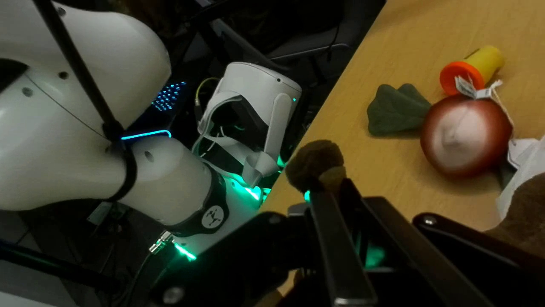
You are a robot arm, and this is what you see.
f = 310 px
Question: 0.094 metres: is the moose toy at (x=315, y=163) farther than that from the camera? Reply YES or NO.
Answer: YES

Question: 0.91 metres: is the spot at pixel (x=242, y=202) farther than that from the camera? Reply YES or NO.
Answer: NO

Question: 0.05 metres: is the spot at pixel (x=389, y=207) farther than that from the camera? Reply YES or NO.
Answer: YES

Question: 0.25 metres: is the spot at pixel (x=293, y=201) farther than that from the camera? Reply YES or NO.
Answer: YES

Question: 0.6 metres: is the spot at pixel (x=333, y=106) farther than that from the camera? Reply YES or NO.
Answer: NO

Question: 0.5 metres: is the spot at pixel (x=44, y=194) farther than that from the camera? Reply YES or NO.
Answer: NO

